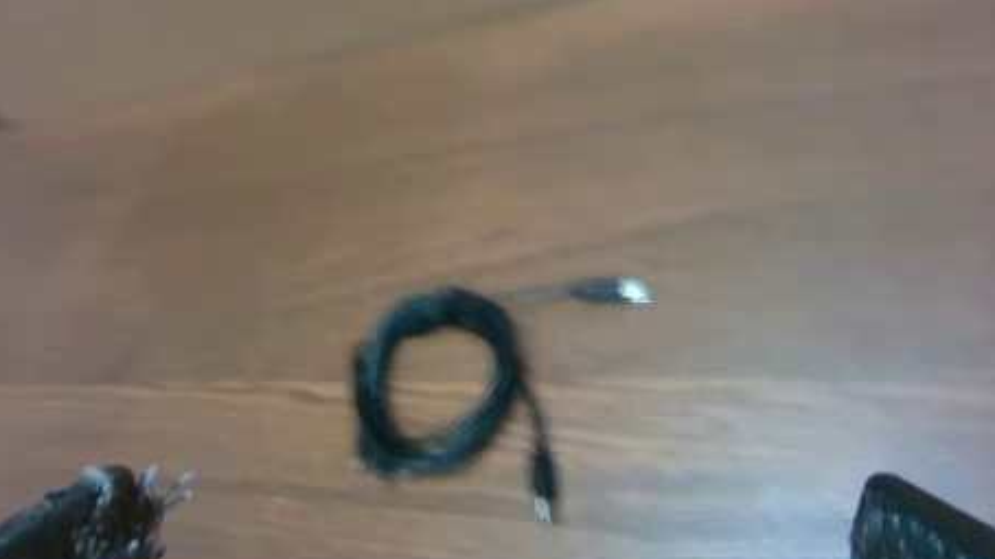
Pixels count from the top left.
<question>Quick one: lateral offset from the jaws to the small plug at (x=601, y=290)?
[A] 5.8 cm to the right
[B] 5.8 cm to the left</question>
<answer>A</answer>
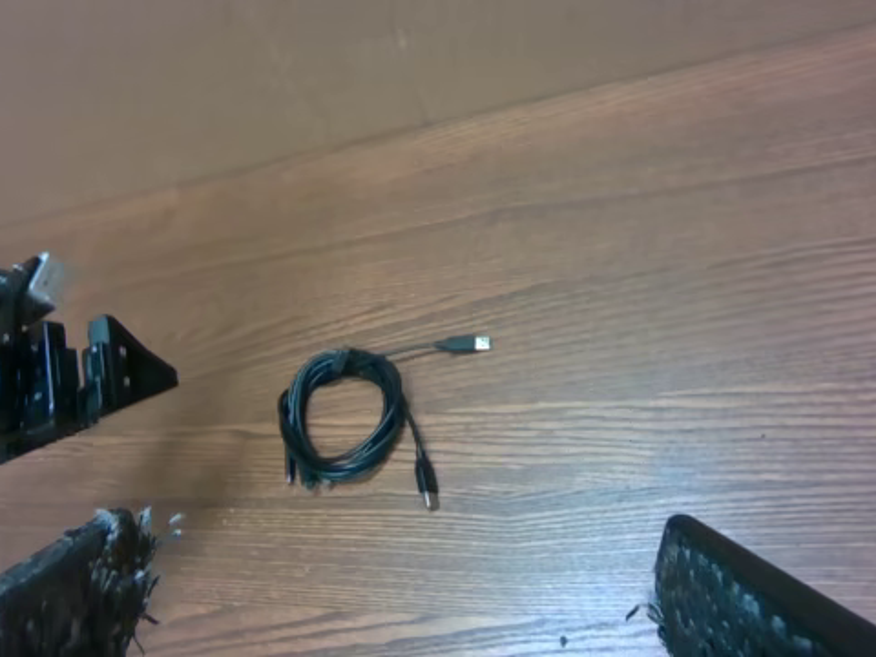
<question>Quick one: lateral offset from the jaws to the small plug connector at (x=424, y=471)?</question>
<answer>1.0 cm to the right</answer>
